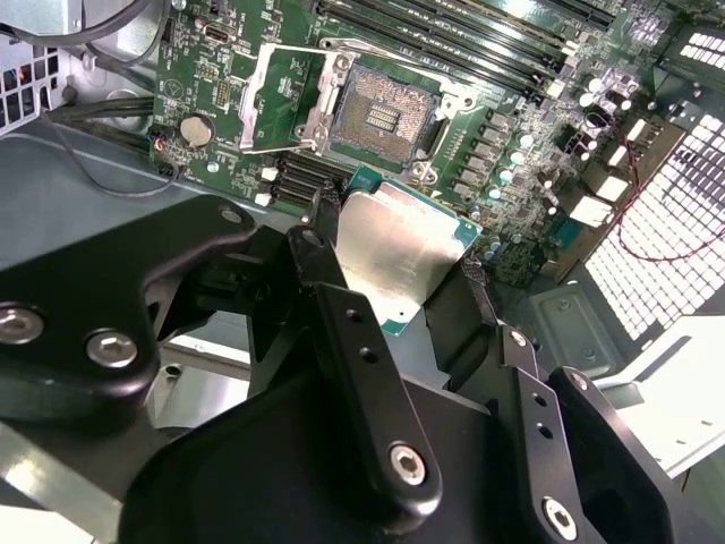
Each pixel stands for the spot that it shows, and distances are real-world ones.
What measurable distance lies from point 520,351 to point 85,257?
9.9cm

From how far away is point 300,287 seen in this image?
0.097m

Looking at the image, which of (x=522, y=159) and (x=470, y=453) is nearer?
(x=470, y=453)

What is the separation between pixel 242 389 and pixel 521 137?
31.8 cm

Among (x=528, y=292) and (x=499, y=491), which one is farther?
(x=528, y=292)

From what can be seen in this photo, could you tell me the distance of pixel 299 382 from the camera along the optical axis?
0.078 meters

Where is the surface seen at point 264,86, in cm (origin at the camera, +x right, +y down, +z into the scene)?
(-6.1, -11.6, 28.3)

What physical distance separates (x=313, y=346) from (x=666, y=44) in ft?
0.975

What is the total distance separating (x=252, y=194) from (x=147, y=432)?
0.279 metres

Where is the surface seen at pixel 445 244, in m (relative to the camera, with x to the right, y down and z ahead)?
(0.028, -0.008, 0.148)

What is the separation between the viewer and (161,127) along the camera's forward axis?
0.978 feet

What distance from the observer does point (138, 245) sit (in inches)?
3.28

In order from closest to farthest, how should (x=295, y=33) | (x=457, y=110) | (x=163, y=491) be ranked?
(x=163, y=491) → (x=295, y=33) → (x=457, y=110)

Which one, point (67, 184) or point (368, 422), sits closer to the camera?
point (368, 422)

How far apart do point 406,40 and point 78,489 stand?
270 mm

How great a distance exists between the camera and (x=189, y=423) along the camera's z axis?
37.8 cm

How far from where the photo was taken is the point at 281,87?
0.283m

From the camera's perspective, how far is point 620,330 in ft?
0.856

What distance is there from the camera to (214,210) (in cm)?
10.3

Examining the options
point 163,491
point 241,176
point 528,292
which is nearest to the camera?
point 163,491

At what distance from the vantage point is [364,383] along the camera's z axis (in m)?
0.073

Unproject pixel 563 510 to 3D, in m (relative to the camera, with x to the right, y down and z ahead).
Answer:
(0.032, 0.038, 0.069)

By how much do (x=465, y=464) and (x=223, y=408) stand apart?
36.1 cm
